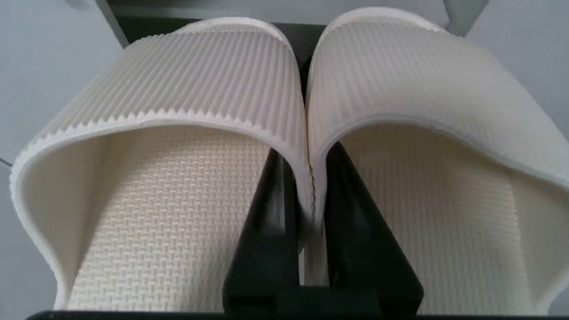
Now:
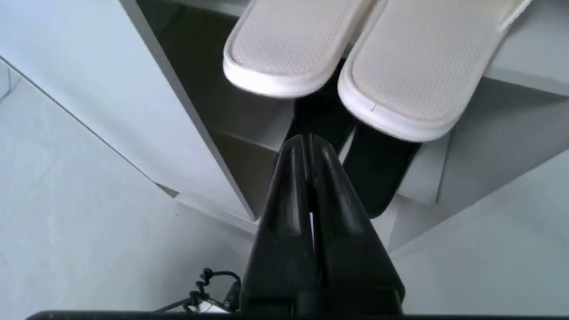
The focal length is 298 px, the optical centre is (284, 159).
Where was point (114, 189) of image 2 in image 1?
hidden
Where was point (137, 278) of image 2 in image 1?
out of view
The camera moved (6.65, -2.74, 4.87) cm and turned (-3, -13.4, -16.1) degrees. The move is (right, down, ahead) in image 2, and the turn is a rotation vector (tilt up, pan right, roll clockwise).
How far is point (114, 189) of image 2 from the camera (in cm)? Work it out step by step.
In image 1: hidden, so can't triangulate
Depth by eye: about 87.6 cm
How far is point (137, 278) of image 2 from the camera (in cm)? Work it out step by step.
In image 1: out of view, so can't triangulate
Depth by eye: about 76.9 cm
